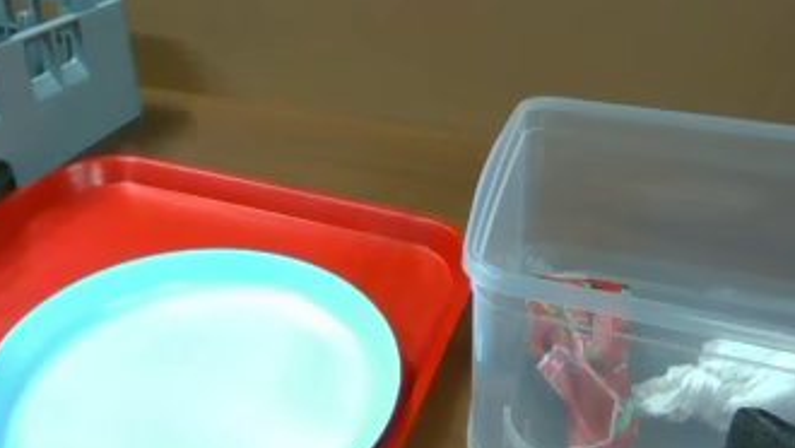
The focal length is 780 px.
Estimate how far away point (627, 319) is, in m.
0.260
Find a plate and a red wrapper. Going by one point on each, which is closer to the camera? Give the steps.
Plate: pixel (189, 388), depth ≈ 36.1 cm
Red wrapper: pixel (579, 348), depth ≈ 27.5 cm
Compare the depths: 27.5 < 36.1
Closer: red wrapper
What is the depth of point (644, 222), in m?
0.426
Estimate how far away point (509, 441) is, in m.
0.316
